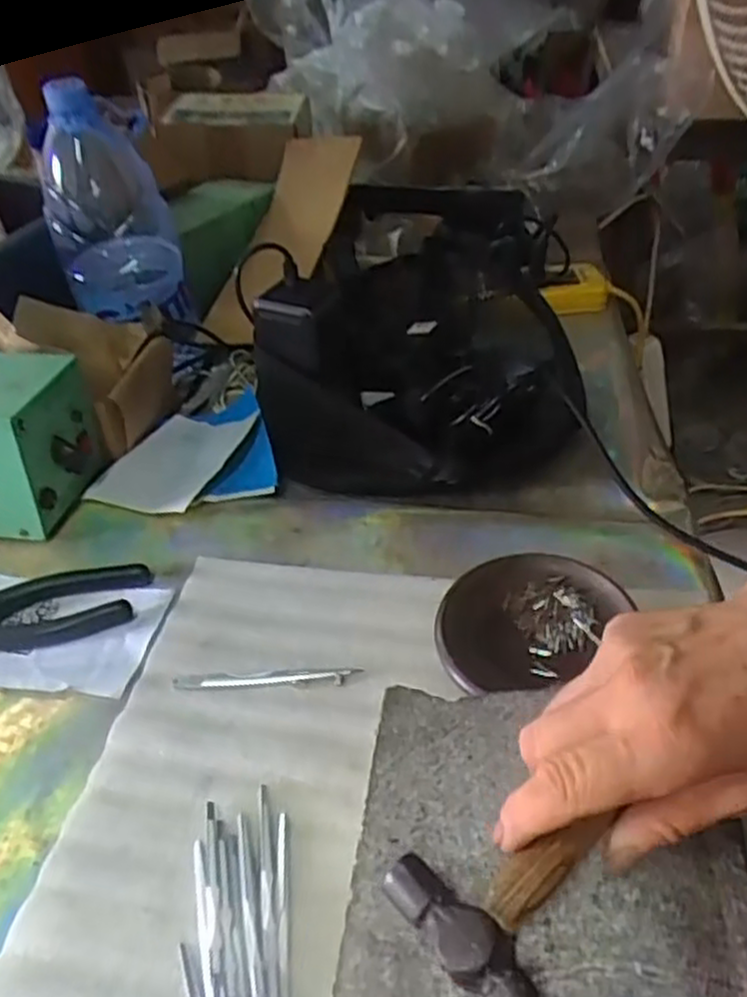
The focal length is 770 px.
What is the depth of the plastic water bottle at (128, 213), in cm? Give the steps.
Opposite edges: (54, 78), (140, 318)
Actual span ~ 21.7 cm
Span in the image = sqrt((140 - 54)**2 + (318 - 78)**2) = 255 px
Depth = focal length * actual span / span in the image = 770 * 21.7 / 255 = 65.5 cm
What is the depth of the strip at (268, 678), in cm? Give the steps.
Opposite edges: (172, 683), (361, 673)
Actual span ~ 10.8 cm
Span in the image = sqrt((361 - 172)**2 + (683 - 673)**2) = 189 px
Depth = focal length * actual span / span in the image = 770 * 10.8 / 189 = 44.0 cm
